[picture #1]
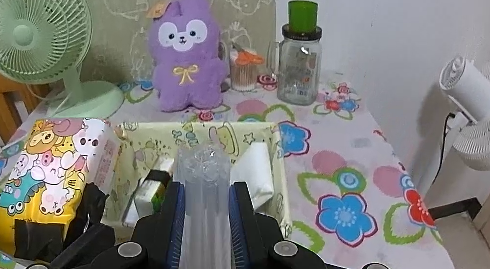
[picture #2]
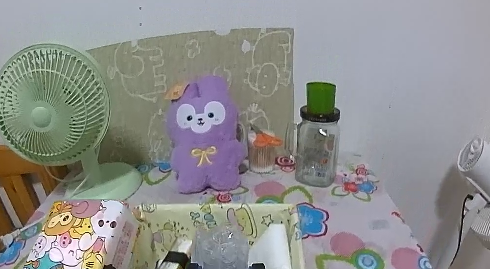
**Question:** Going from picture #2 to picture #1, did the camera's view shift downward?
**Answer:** Yes.

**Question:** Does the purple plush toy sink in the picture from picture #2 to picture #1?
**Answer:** No.

